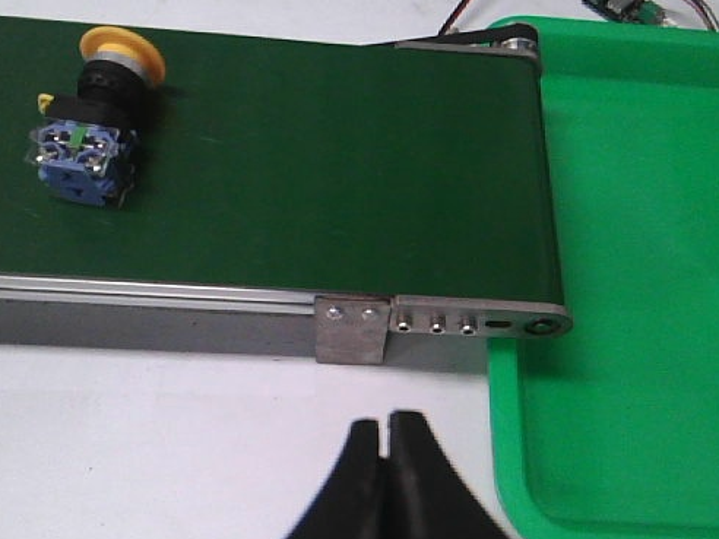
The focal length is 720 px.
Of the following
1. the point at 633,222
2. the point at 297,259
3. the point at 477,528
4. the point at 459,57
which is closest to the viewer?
the point at 477,528

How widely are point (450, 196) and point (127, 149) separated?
5.69 inches

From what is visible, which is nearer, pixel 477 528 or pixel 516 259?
pixel 477 528

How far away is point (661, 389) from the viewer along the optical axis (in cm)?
36.0

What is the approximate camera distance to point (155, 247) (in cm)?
31.0

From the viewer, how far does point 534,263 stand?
0.32 meters

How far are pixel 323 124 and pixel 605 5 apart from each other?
0.27 m

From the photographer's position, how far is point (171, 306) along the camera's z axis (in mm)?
306

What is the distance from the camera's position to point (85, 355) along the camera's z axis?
1.176 ft

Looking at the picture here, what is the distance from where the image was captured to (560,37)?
451 millimetres

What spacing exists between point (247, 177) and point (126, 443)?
135 mm

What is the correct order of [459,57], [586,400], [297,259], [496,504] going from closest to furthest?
[297,259], [496,504], [586,400], [459,57]

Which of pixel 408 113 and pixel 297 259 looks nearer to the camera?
pixel 297 259

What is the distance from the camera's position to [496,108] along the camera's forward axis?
36.2cm

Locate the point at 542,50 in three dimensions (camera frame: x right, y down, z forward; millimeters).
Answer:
(116, -139, 456)

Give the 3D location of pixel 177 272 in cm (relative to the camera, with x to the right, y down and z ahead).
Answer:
(-7.6, 0.1, 30.4)

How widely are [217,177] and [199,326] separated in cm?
7.1

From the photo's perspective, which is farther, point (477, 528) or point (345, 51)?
point (345, 51)

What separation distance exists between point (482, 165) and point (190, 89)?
0.15m

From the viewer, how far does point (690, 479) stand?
33.7 centimetres

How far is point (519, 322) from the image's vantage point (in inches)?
12.27

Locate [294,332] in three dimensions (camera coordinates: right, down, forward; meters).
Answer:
(-0.031, 0.030, 0.340)

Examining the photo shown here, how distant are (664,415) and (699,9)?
12.48 inches
